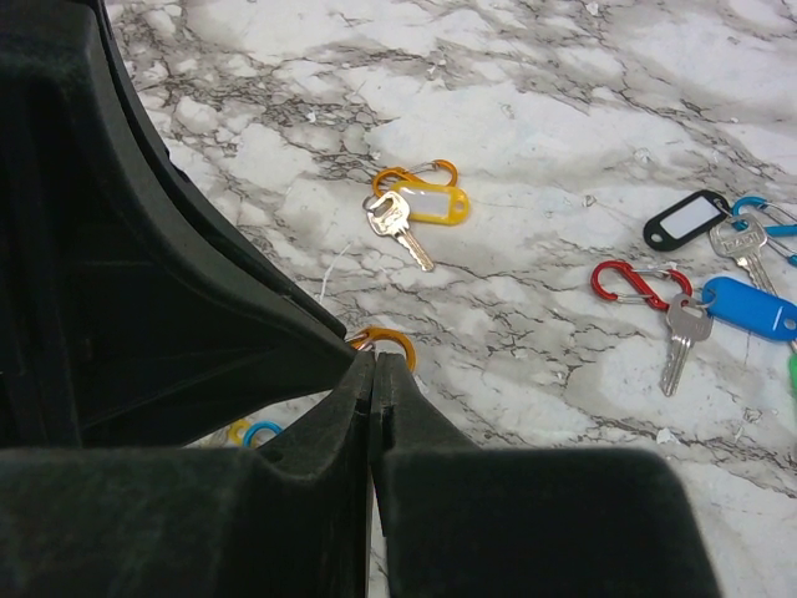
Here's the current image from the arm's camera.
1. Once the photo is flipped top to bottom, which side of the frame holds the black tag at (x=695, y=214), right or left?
right
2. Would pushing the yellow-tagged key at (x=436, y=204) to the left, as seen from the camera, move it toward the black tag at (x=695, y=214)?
no
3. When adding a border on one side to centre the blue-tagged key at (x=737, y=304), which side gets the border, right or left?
right
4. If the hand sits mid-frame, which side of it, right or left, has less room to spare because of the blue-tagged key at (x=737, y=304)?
right
